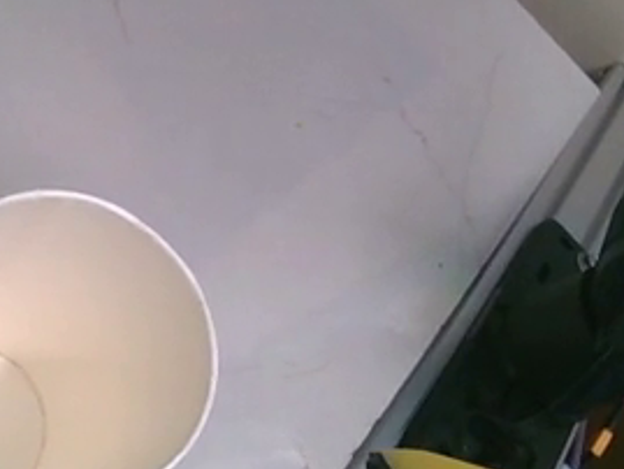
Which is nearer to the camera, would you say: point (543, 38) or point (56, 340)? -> point (56, 340)
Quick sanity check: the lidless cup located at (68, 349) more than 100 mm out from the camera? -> yes
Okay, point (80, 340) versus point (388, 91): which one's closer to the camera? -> point (80, 340)
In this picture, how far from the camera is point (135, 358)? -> 293 mm
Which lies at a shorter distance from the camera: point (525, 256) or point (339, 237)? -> point (339, 237)
